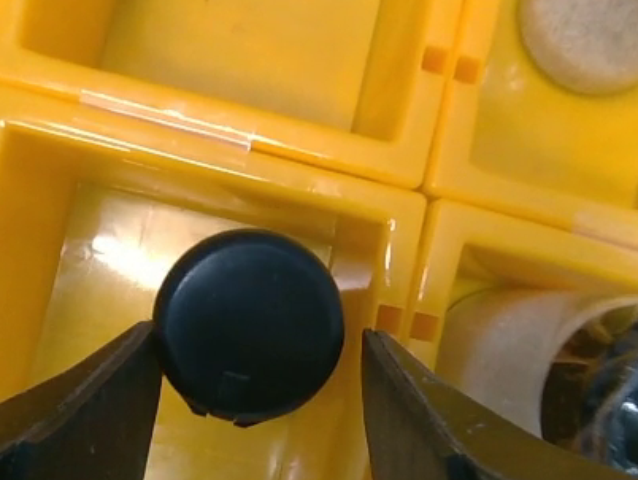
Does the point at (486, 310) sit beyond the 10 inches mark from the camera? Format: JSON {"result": false}
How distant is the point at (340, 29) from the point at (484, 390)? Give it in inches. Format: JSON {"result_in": 5.7}
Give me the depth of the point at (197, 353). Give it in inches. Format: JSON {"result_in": 5.0}
